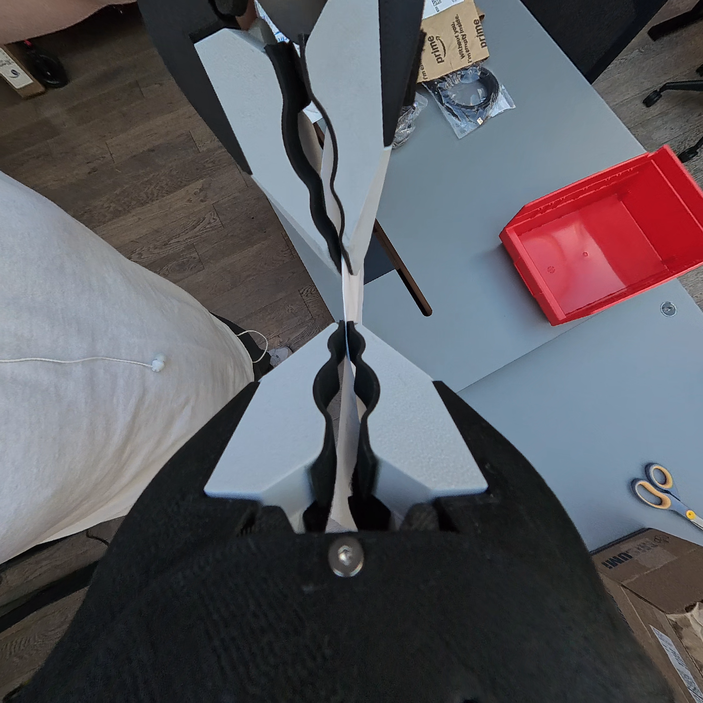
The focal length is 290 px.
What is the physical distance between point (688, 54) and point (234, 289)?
2912 millimetres

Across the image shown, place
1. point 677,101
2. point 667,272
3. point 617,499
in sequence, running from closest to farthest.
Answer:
point 667,272, point 617,499, point 677,101

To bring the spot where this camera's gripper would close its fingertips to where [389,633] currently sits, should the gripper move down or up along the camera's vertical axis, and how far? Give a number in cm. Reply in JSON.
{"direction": "down", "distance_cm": 5.3}

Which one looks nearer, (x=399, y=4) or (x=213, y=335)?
(x=399, y=4)

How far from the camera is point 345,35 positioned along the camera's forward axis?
9.2cm

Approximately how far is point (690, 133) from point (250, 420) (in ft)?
8.918

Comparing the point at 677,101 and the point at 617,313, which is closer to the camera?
the point at 617,313

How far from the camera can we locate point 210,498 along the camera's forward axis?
63 millimetres

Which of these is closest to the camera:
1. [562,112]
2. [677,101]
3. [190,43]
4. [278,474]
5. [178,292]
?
[278,474]

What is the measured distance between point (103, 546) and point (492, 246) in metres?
1.916

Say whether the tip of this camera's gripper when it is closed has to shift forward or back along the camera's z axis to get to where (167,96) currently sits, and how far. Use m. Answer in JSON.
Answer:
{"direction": "forward", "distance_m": 1.583}

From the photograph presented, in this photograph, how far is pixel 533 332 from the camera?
568 millimetres

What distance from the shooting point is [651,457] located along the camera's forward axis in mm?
621

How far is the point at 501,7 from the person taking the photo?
27.61 inches

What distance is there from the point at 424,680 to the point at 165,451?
15.42 inches

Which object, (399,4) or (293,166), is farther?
(293,166)

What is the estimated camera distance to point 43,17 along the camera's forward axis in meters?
0.242

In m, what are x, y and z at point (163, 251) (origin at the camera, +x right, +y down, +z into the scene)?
(-0.996, -0.529, 1.563)

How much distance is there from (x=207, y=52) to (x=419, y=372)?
13.0 centimetres

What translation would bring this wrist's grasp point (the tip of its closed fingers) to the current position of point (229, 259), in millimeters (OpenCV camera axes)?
(-642, -472, 1396)

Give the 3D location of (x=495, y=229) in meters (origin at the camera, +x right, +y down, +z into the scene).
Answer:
(0.296, -0.251, 0.607)

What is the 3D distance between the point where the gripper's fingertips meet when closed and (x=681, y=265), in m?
0.719

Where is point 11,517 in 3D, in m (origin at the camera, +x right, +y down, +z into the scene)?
(-0.246, 0.120, 0.213)

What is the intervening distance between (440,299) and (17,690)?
2214 millimetres

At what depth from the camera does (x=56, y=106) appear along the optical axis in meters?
1.738

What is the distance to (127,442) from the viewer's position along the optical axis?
29.3cm

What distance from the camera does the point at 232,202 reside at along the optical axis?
5.270ft
